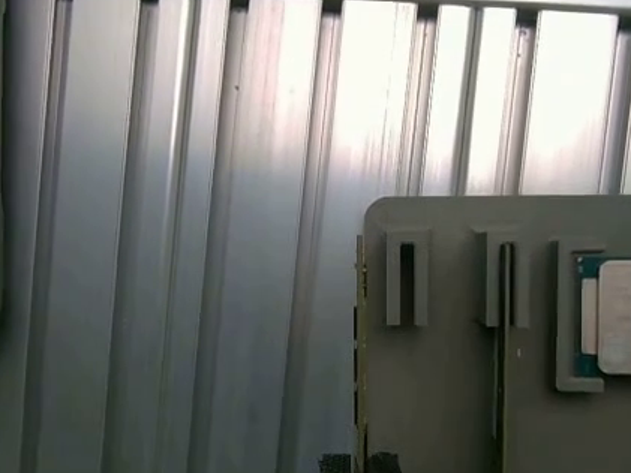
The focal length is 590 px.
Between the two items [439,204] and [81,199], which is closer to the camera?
[439,204]

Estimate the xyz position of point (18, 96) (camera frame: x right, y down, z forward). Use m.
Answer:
(-0.133, -0.063, 0.268)

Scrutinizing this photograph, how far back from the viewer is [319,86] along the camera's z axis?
255 mm

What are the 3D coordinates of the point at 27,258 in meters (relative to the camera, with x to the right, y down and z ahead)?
(-0.129, 0.010, 0.265)

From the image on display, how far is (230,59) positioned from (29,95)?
0.092m

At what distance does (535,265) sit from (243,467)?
149 millimetres

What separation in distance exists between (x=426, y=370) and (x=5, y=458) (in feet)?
0.641

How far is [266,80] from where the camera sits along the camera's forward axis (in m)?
0.256

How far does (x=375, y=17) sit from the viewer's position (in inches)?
9.94

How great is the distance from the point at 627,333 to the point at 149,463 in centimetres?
20.5

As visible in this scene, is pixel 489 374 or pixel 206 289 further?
pixel 206 289

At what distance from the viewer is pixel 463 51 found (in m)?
0.248

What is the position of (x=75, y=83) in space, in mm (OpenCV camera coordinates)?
(-106, -68, 266)

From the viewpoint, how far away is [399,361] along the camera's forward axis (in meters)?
0.239

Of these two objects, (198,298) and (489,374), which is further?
(198,298)

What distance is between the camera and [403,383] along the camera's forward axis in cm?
23.9

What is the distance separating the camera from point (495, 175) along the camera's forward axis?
24.3cm

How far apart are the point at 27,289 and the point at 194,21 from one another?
0.462 ft

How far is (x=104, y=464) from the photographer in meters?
0.258

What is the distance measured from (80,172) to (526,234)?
0.633 ft

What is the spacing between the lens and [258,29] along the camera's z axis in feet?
0.844
